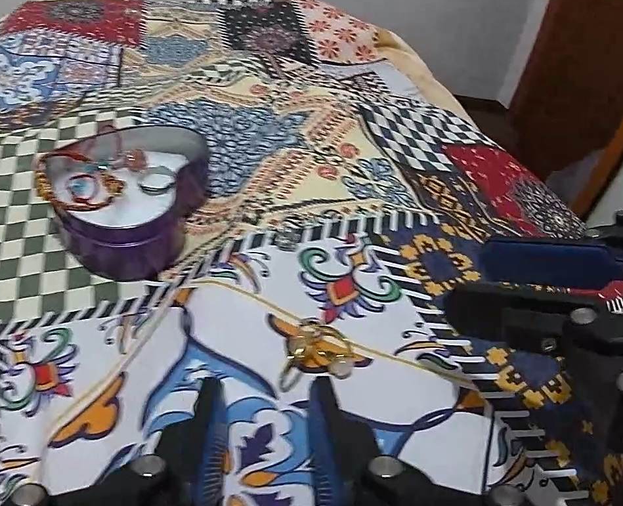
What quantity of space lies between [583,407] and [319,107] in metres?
0.261

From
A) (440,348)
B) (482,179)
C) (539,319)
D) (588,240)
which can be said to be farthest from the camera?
(482,179)

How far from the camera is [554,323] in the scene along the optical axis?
0.099 m

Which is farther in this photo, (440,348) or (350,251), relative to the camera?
(350,251)

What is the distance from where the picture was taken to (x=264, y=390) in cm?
13.1

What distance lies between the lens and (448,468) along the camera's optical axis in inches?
4.30

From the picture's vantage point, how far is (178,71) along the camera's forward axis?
1.605ft

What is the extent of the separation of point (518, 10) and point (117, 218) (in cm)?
223.9

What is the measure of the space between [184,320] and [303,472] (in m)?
0.078

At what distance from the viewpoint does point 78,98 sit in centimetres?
36.8

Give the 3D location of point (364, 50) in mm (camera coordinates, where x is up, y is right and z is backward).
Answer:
(358, 99, -646)

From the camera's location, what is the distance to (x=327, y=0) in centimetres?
135.0

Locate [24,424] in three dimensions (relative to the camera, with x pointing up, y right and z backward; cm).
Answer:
(-6.8, -11.5, -12.1)

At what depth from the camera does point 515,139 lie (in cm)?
189.6

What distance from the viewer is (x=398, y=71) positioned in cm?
61.3

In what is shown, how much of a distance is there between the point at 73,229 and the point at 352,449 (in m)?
0.164

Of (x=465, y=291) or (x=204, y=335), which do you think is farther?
(x=204, y=335)
